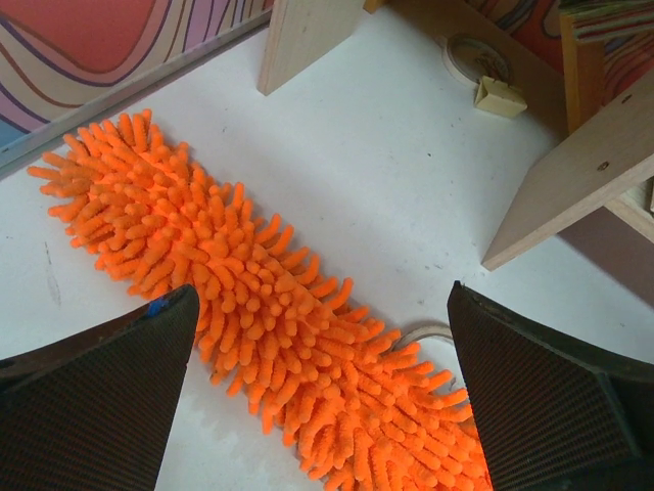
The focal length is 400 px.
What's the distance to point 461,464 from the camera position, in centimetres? 22.5 cm
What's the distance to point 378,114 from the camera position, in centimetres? 39.3 cm
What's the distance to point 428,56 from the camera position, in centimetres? 46.0 cm
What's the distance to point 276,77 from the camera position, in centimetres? 35.0 cm
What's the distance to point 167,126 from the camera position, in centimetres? 31.6 cm
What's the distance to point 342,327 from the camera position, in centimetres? 24.3 cm
